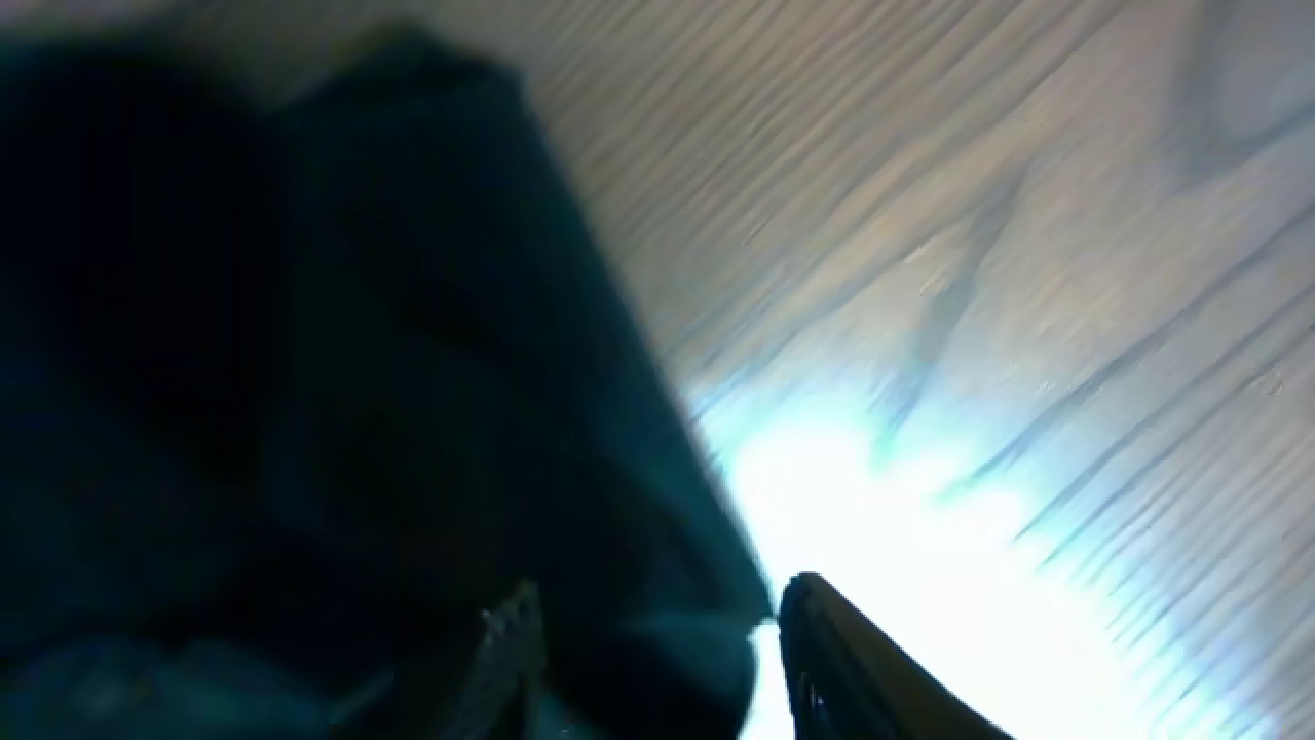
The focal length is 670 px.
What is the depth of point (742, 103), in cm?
17.9
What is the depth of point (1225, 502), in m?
0.195
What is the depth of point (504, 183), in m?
0.179
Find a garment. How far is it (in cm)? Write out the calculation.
Location: (331, 379)
Endpoints: (384, 48), (384, 669)
Apparent span = 669 - 48 = 621 px
Physical span ~ 17.1 cm
Depth = focal length * physical span / apparent span = 670 * 17.1 / 621 = 18.4 cm
